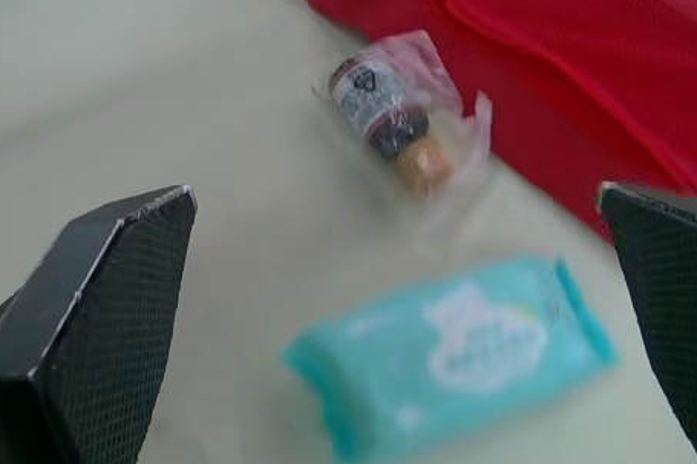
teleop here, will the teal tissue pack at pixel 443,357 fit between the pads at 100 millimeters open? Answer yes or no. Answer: yes
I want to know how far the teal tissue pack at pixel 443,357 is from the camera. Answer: 180 millimeters
